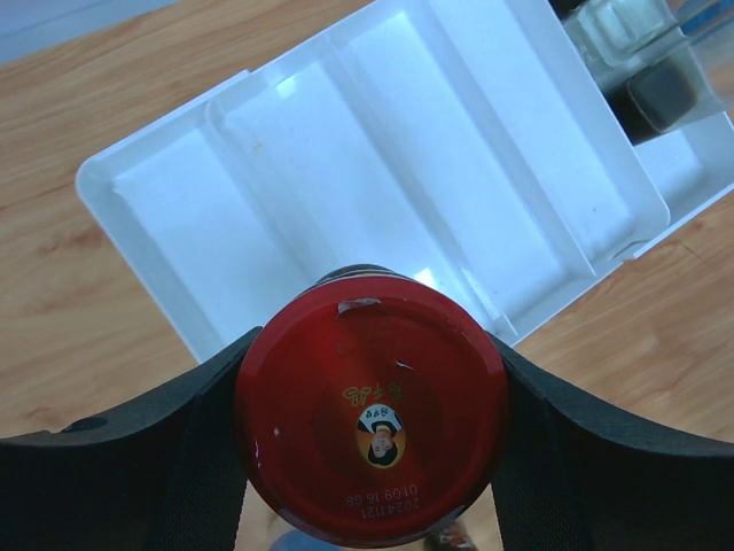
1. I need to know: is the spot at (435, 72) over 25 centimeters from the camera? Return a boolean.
True
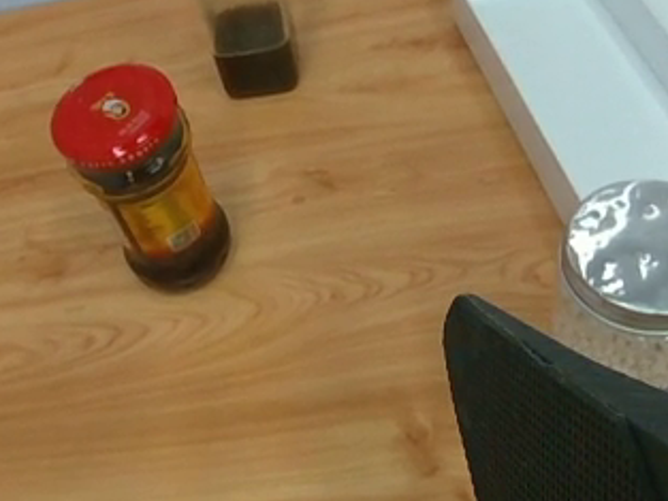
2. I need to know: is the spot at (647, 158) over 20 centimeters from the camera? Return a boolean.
True
